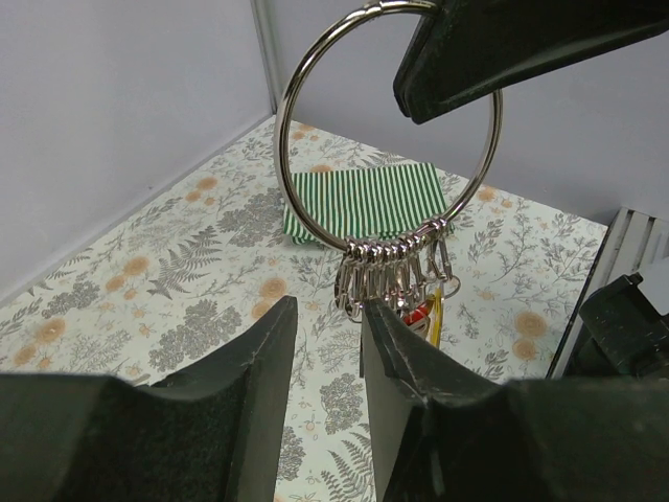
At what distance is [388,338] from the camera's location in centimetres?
10.2

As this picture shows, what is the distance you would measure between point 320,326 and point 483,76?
458mm

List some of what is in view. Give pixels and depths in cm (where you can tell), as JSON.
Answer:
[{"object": "green striped cloth", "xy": [361, 203], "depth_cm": 69.2}, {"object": "ring", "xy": [280, 157]}]

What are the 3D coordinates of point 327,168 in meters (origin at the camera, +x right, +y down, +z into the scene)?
(-0.018, -0.169, 0.785)

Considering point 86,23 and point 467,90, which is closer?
point 467,90

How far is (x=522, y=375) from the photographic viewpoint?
48.6cm

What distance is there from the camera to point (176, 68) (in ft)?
2.409

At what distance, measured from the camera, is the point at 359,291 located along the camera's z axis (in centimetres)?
15.7

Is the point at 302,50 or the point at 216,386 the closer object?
the point at 216,386

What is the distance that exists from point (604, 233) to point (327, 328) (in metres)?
0.453

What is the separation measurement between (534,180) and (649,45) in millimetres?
251

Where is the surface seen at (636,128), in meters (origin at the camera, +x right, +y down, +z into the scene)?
(0.431, -0.185, 0.578)

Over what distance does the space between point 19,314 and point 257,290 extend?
1.201ft

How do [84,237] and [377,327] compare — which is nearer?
[377,327]

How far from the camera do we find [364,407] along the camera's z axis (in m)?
0.476

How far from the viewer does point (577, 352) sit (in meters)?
0.479

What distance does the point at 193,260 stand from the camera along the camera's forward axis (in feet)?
2.139

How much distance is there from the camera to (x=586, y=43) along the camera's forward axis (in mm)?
121
